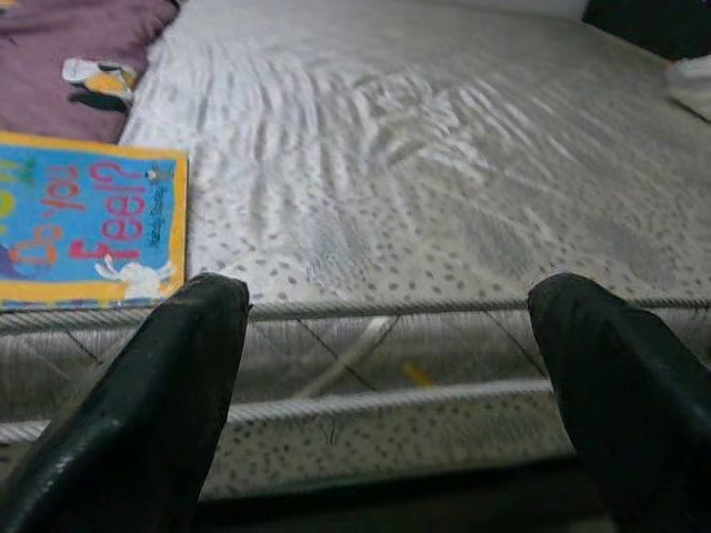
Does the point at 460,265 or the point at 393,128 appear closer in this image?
the point at 460,265

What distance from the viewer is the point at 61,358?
0.891 ft

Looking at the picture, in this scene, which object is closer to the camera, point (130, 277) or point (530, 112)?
point (130, 277)

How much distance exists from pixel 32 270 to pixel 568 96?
84.9 cm

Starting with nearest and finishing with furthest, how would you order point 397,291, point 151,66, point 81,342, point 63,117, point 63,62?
point 81,342 → point 397,291 → point 63,117 → point 63,62 → point 151,66

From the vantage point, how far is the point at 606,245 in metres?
0.435

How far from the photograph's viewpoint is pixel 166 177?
375 mm

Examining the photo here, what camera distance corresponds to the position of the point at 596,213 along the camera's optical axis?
481 millimetres

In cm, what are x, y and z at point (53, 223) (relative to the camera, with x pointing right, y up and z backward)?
(-21.1, 2.6, -31.4)

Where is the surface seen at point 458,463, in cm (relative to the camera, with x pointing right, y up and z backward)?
(9.4, -18.7, -41.7)

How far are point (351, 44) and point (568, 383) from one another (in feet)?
2.940

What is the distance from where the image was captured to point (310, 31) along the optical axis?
0.902 meters

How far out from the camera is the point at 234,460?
34.1cm

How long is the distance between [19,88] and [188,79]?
200mm

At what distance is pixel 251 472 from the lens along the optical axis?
361mm

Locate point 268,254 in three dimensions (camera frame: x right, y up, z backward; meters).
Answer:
(-0.069, 0.005, -0.353)

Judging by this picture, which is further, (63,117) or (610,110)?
(610,110)

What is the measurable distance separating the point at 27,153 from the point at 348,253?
0.260 m

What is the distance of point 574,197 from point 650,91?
638 millimetres

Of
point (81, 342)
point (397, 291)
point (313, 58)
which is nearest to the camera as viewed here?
point (81, 342)

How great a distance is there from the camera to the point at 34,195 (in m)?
0.326

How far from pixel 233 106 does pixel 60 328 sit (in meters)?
0.374

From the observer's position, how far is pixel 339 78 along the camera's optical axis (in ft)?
2.305
